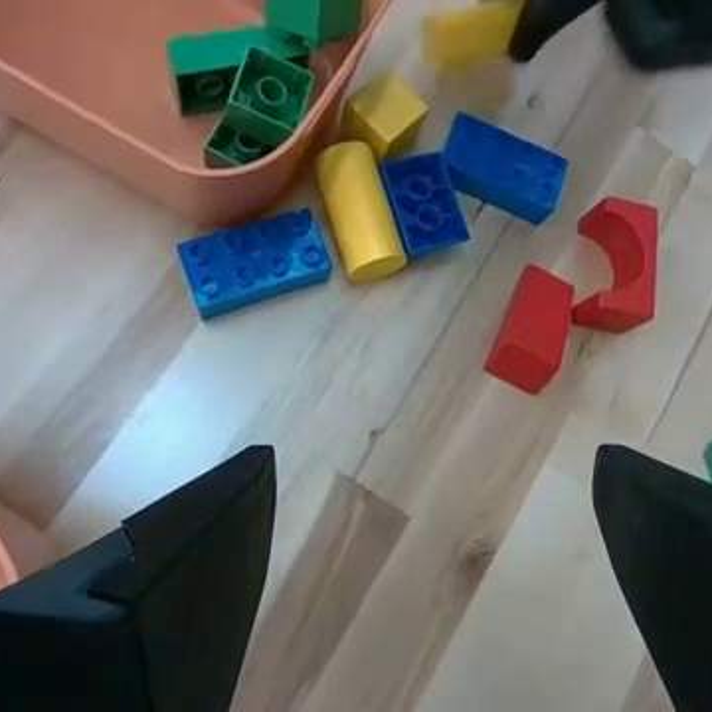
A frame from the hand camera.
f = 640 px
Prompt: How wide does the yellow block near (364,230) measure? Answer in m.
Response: around 0.029 meters

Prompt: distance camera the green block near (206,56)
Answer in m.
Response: around 0.293 meters

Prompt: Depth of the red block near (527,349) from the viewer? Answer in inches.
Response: around 11.8 inches

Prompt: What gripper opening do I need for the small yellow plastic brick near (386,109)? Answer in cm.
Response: around 3.5 centimeters

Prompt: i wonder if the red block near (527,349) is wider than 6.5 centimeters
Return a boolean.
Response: false

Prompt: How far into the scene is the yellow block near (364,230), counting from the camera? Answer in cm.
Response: around 29.5 centimeters

